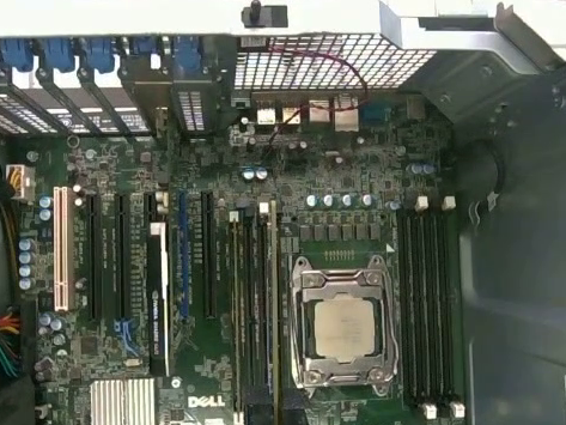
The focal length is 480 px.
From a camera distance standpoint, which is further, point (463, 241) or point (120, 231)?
point (463, 241)

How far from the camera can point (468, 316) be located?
0.355 meters

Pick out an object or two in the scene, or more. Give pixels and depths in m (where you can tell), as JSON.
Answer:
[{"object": "ram", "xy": [278, 329]}, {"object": "processor socket", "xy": [344, 329], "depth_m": 0.340}]

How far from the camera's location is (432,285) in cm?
35.7

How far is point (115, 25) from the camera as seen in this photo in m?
0.193

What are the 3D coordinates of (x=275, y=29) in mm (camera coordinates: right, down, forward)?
(-3, -78, 203)

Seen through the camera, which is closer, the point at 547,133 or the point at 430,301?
the point at 547,133

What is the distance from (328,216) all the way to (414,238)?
0.066 m

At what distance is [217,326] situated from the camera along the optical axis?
13.22 inches

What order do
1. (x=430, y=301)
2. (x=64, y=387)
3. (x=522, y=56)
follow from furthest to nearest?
1. (x=430, y=301)
2. (x=64, y=387)
3. (x=522, y=56)

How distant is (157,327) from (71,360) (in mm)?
104

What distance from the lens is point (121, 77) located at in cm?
23.3

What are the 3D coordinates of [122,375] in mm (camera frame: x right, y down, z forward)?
(-113, 115, 323)

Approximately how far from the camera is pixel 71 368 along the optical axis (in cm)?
31.9

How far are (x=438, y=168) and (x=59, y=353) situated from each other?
309mm

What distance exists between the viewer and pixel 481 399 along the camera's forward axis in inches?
13.33

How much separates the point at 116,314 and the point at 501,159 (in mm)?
276

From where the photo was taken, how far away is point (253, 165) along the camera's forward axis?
349mm
